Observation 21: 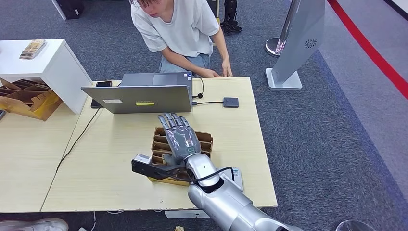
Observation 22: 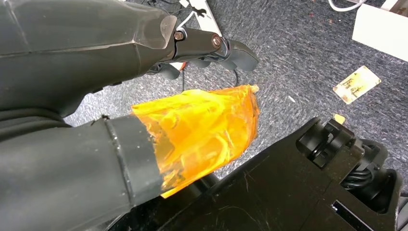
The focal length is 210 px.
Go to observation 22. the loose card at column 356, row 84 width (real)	5.2 centimeters
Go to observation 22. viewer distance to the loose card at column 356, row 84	46.9 centimeters
